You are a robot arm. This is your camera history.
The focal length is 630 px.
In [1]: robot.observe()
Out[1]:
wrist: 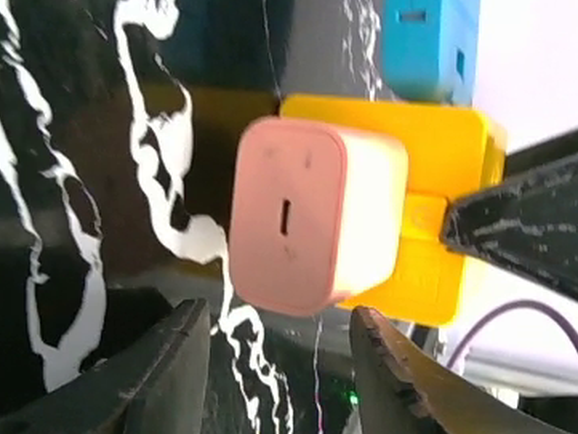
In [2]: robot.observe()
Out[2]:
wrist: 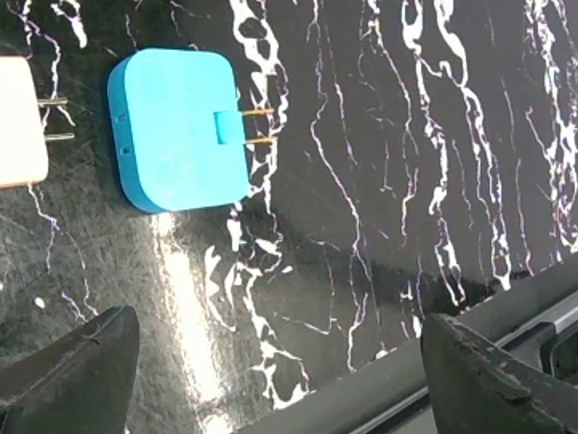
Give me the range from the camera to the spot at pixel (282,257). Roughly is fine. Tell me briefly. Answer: Around 30 centimeters.
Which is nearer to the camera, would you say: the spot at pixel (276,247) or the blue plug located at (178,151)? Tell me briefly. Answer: Should be the blue plug located at (178,151).
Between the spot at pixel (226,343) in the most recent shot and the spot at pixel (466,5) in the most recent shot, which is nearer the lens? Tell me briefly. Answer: It's the spot at pixel (226,343) in the most recent shot.
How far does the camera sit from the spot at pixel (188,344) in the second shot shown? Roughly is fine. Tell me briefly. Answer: Its depth is about 27 centimeters.
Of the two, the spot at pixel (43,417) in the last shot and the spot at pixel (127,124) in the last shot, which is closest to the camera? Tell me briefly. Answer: Closer: the spot at pixel (43,417) in the last shot
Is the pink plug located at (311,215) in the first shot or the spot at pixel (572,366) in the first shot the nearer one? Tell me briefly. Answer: Pretty sure it's the pink plug located at (311,215) in the first shot.
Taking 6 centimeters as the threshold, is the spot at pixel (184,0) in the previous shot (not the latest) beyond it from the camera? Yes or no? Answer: yes
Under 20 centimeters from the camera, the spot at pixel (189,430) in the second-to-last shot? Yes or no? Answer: yes
